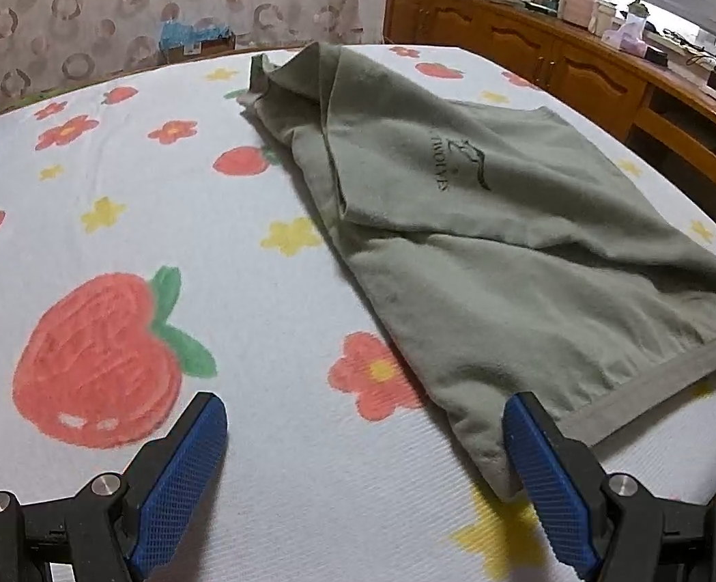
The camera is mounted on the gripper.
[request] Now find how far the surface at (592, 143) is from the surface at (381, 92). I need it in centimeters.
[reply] roughly 21.0 cm
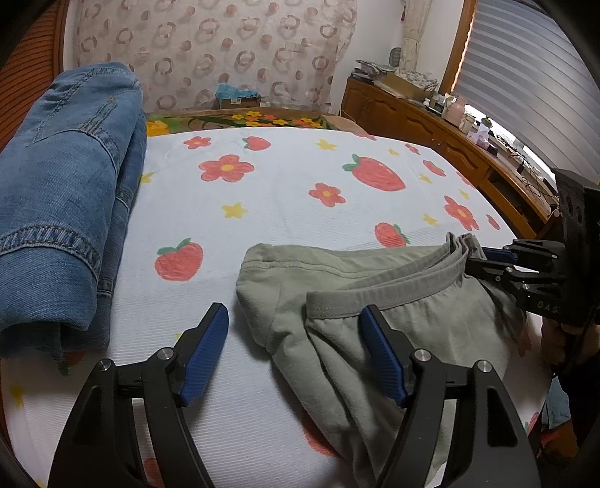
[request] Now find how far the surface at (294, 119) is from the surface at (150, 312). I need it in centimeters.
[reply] roughly 124.8 cm
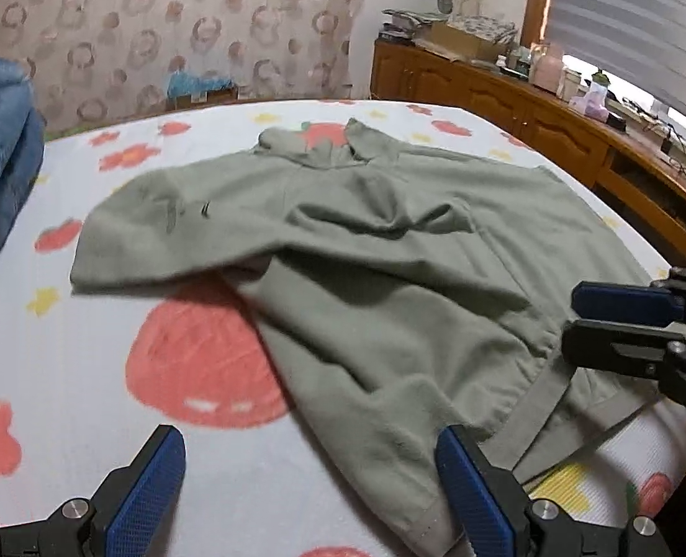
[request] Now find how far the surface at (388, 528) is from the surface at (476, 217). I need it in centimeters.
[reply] roughly 19.9 cm
